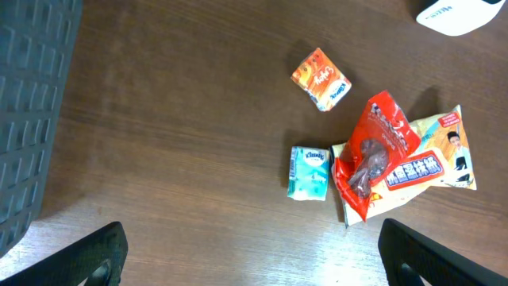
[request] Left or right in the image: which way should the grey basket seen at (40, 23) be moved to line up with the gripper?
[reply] right
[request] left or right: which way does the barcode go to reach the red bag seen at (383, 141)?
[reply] right
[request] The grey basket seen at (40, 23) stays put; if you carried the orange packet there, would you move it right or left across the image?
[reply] left
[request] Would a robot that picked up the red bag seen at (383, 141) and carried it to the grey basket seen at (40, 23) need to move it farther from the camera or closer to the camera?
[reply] closer
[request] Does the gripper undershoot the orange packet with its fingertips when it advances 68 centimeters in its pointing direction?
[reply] no
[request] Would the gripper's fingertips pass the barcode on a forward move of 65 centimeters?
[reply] yes
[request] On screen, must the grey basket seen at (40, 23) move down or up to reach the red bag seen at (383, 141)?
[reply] down
